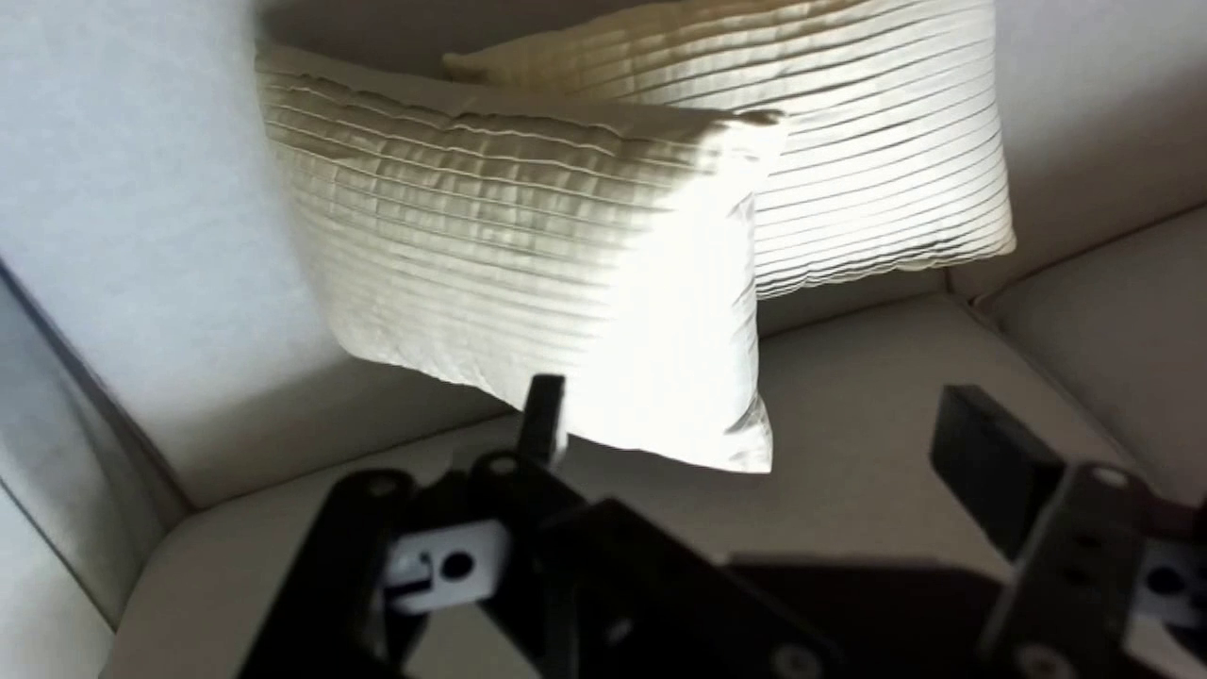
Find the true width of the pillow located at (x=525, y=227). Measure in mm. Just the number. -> 207
